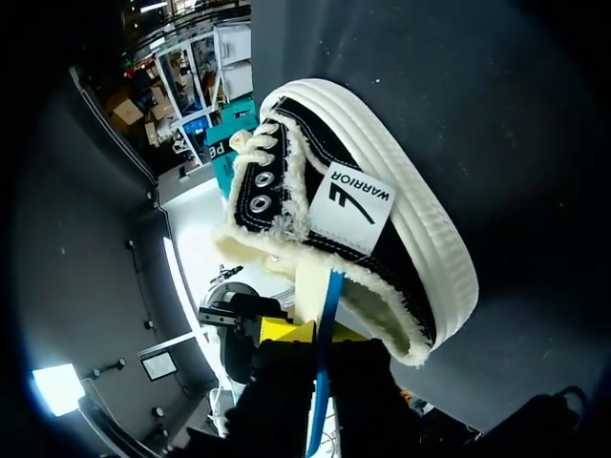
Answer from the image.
Which lies at the greater depth: the spot at pixel (174, 127) or the spot at pixel (207, 259)?
A: the spot at pixel (207, 259) B: the spot at pixel (174, 127)
-> A
camera to the spot at pixel (414, 188) distance pls
A: 1.4 feet B: 0.7 feet C: 0.3 feet
-> C
How far is the spot at pixel (456, 320) from where the picture was taken?
A: 0.3 feet B: 0.5 feet
-> A
Please tell me the depth of the spot at pixel (181, 228) as seen from the camera.
A: 8.3 feet B: 4.2 feet C: 1.1 feet D: 2.1 feet
-> A
Now find how far the spot at pixel (414, 188) is from the spot at pixel (207, 259).
A: 1.4 feet B: 5.1 feet C: 2.7 feet D: 9.7 feet
-> D
Let me know the depth of the spot at pixel (446, 117).
-> 0.2 feet
How far is the spot at pixel (214, 193) from where the picture was taken?
A: 1.7 feet B: 8.7 feet C: 2.9 feet D: 5.0 feet
-> B
Please compute the straight-line distance between the spot at pixel (456, 320) and the spot at pixel (174, 127).
A: 3.7 feet B: 7.8 feet
-> B
